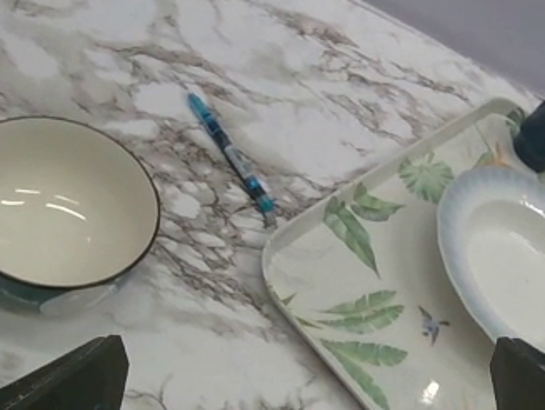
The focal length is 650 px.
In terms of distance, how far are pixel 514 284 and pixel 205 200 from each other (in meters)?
0.279

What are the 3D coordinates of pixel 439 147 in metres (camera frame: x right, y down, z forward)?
(0.166, -0.057, 0.647)

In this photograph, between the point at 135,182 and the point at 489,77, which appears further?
the point at 489,77

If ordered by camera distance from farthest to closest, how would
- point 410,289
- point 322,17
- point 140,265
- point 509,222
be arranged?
point 322,17, point 509,222, point 410,289, point 140,265

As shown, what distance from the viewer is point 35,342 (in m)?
0.383

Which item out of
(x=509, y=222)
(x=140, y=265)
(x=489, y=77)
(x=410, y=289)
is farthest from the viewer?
(x=489, y=77)

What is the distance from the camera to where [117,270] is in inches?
14.85

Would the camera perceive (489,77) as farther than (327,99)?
Yes

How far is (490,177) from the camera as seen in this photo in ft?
1.891

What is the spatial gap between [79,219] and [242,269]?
0.391ft

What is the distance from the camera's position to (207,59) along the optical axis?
23.04 inches

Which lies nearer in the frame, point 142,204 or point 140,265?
point 142,204

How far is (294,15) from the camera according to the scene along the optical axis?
678 mm

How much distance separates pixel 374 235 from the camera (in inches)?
21.13

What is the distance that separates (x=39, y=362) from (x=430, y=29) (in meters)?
0.594

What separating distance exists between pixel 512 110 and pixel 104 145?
1.649 ft

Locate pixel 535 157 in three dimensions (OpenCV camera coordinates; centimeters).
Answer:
(28.2, -5.2, 68.5)

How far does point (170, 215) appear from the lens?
0.473m

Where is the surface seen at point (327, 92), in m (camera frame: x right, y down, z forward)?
(0.053, -0.105, 0.629)

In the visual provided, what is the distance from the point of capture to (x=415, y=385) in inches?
18.34

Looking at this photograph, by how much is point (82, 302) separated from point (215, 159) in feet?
0.617

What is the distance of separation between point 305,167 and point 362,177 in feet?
0.160

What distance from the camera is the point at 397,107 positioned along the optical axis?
0.665 meters
